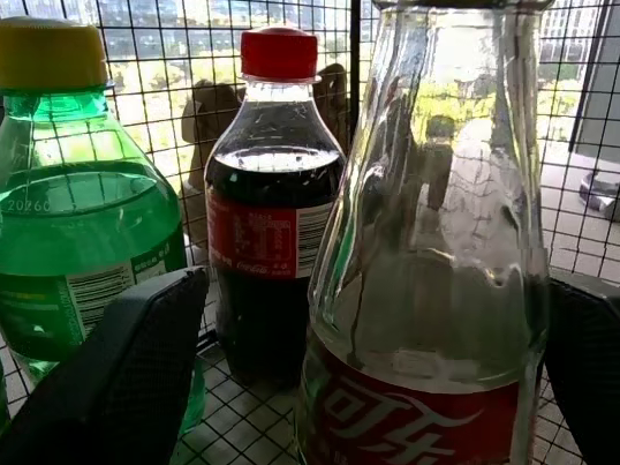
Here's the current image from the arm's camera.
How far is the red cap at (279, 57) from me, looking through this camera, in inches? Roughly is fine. 7
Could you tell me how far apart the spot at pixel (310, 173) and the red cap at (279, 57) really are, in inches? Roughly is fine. 2
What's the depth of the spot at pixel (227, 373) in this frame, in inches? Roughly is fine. 9
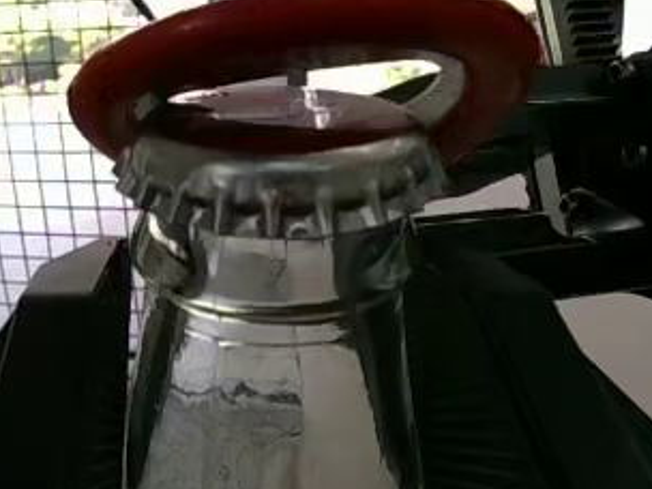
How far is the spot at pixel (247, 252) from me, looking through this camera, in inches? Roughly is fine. 3
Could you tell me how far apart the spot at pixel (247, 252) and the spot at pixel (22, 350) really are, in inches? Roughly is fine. 1
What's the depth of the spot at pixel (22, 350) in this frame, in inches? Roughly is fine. 3
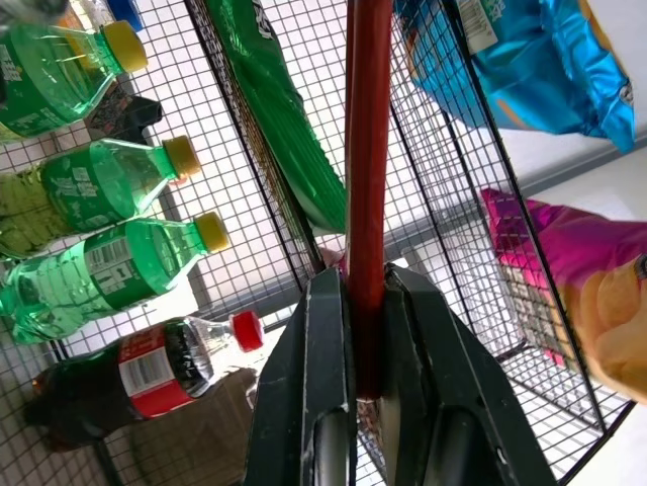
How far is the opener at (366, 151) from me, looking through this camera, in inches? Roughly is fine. 3
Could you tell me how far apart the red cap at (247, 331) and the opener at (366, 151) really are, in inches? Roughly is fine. 9
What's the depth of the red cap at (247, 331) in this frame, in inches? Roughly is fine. 11
